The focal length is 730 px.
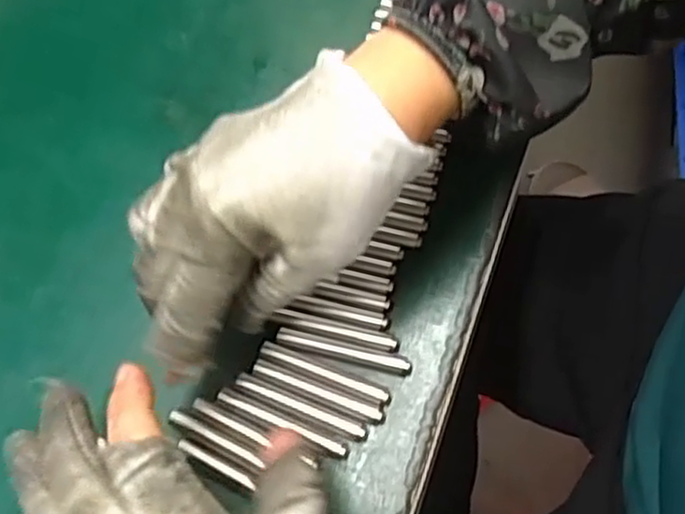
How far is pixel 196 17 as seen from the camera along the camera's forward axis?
401 mm

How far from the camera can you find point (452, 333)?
315 mm

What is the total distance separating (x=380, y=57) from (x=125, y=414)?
0.152 meters

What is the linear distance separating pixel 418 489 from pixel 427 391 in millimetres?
38

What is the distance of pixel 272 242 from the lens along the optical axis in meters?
0.256

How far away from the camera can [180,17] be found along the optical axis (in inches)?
15.89

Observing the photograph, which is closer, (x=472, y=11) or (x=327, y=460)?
(x=472, y=11)

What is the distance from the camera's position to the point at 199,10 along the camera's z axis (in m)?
0.402

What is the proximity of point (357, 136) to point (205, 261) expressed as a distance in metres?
0.067

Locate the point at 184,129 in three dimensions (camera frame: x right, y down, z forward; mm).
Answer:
(-76, -64, 378)

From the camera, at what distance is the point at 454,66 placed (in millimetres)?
246

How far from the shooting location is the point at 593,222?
0.431m

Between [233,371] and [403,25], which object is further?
[233,371]

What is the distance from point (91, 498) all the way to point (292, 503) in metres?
0.065

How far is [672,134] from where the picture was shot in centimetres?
102.9

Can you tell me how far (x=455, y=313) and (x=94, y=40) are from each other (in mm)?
243

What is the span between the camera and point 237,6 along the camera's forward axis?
1.311 ft

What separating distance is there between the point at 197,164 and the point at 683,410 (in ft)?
0.800

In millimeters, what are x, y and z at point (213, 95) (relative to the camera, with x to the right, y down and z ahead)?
(-63, -83, 382)

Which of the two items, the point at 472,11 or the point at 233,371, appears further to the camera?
the point at 233,371

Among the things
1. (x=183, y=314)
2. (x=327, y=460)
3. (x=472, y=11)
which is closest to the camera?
(x=472, y=11)

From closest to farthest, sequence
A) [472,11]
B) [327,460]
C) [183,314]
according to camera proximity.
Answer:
[472,11]
[183,314]
[327,460]

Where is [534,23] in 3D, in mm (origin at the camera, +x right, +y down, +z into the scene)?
(69, -83, 247)
